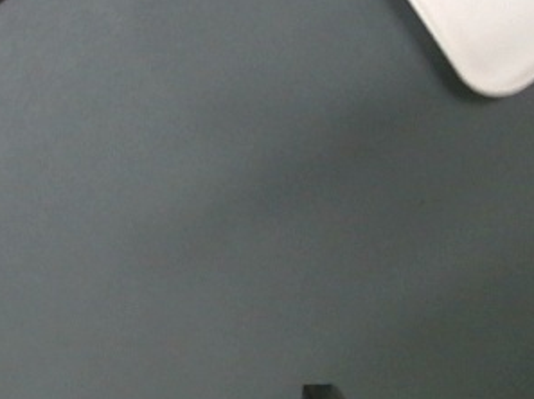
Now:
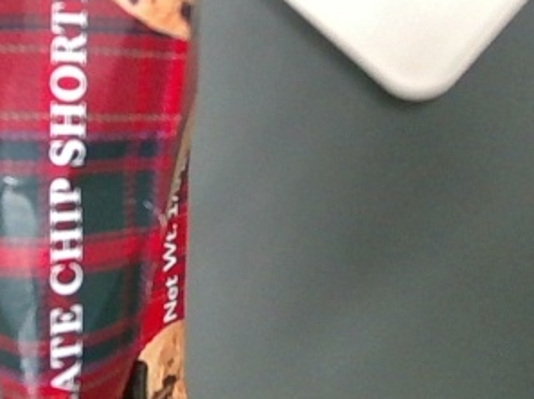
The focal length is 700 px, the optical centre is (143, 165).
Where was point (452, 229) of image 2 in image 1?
[482, 233]
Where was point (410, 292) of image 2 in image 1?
[428, 283]
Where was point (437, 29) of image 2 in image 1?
[519, 41]
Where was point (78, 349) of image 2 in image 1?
moved
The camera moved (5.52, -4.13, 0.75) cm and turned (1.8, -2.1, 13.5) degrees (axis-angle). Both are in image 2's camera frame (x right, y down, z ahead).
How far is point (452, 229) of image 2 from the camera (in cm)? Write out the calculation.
In image 1: (482, 233)
Lens distortion: small
Without the rotation = (482, 233) rotated by (-1.8, 2.1, -13.5) degrees = (524, 171)
Disparity in x = 524 - 452 = 72 px
Pixels from centre = 524 - 143 = 381 px
Depth = (focal length * move right - pixels from centre * move ahead) / disparity = (700 * 5.52 - 381 * 0.75) / 72 = (3864 - 285.75) / 72 = 3578.25 / 72 = 49.7 cm
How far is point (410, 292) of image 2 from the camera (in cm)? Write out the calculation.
In image 1: (428, 283)
Lens distortion: small
Without the rotation = (428, 283) rotated by (-1.8, 2.1, -13.5) degrees = (482, 233)
Disparity in x = 482 - 410 = 72 px
Pixels from centre = 482 - 143 = 339 px
Depth = (focal length * move right - pixels from centre * move ahead) / disparity = (700 * 5.52 - 339 * 0.75) / 72 = (3864 - 254.25) / 72 = 3609.75 / 72 = 50.1 cm
